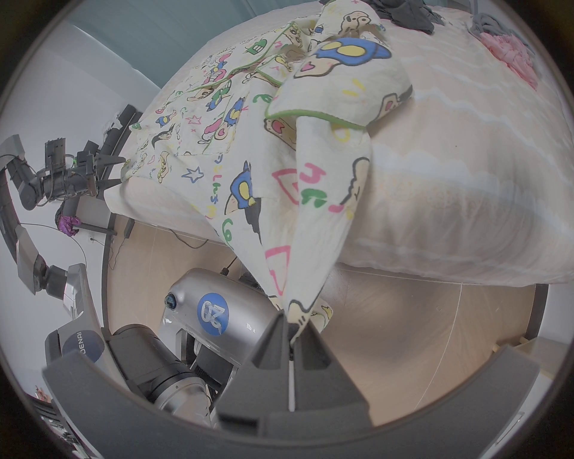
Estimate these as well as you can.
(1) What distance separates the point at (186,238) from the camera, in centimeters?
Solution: 75.5 centimeters.
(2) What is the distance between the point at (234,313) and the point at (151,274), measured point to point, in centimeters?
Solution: 94.9 centimeters.
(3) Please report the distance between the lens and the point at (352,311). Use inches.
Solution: 16.7 inches.
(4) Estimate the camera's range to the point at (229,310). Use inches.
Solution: 11.5 inches.
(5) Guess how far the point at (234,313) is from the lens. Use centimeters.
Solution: 28.7 centimeters.
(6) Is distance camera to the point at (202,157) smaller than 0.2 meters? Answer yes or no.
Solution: Yes.
